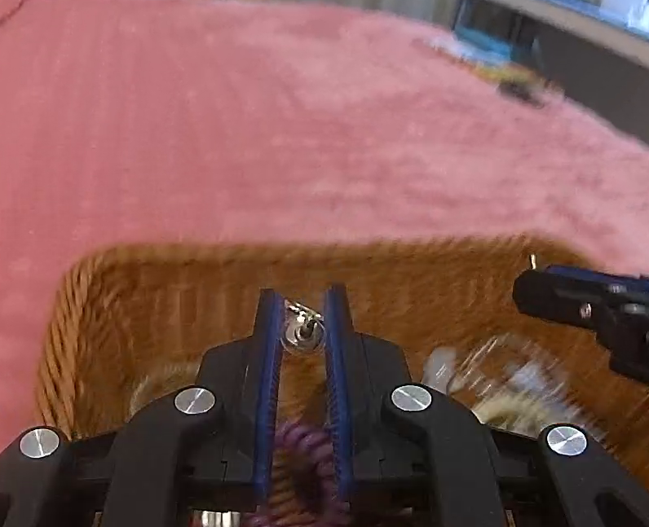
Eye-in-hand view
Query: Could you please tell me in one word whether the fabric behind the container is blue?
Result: No
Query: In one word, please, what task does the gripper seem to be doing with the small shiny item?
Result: Grasping
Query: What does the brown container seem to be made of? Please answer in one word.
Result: Wicker
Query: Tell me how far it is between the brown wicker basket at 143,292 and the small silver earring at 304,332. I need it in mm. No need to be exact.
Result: Best guess: 120 mm.
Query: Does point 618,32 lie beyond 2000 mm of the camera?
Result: No
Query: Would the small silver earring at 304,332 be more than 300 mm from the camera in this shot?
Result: No
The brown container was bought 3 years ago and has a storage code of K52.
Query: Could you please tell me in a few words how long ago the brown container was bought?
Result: 3 years ago
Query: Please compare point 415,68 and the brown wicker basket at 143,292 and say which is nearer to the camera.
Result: The closer one is the brown wicker basket at 143,292.
